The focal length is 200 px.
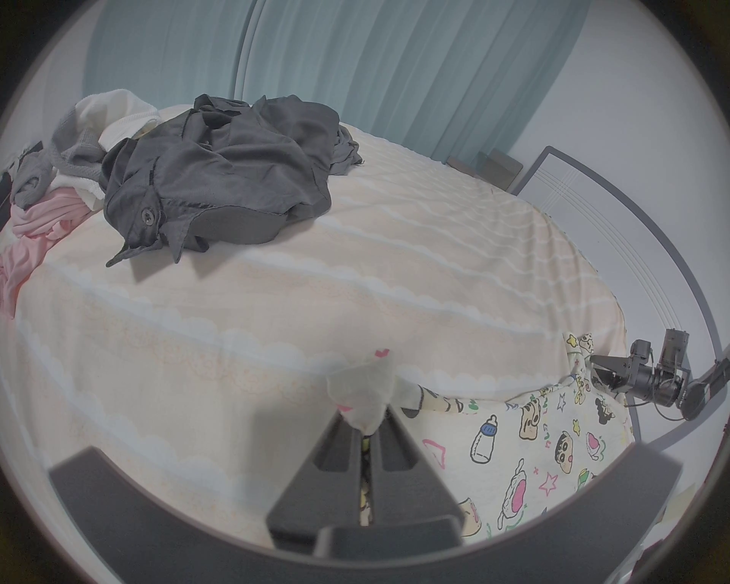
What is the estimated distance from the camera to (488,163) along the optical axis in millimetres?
1044

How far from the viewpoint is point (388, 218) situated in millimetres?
263

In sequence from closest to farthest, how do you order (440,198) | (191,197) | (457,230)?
(191,197) < (457,230) < (440,198)

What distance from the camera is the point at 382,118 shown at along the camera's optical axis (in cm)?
91.0

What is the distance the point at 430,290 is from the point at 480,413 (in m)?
0.12

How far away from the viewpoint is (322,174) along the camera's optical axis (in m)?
0.26

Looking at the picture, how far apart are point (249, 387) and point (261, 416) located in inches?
0.68

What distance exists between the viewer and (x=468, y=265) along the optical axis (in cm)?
26.1

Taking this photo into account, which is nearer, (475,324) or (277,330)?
(277,330)

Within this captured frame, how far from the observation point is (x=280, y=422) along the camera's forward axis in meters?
0.09

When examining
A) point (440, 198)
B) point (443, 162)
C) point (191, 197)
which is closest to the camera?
point (191, 197)

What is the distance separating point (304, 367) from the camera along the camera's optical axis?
11.3 cm

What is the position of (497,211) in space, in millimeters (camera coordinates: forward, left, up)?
(548, -444, 266)

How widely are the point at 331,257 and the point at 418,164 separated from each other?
641 millimetres

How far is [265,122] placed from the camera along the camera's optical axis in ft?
0.58

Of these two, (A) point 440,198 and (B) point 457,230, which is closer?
(B) point 457,230

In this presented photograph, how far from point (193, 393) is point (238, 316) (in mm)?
56

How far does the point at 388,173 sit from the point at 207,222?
410 millimetres

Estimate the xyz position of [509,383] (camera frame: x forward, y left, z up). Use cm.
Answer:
(15.4, -14.1, -8.9)

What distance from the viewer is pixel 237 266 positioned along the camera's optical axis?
0.457ft

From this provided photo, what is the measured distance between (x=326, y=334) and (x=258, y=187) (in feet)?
0.43

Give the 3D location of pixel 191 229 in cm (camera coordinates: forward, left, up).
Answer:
(10.1, 11.3, 4.1)

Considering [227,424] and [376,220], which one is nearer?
[227,424]
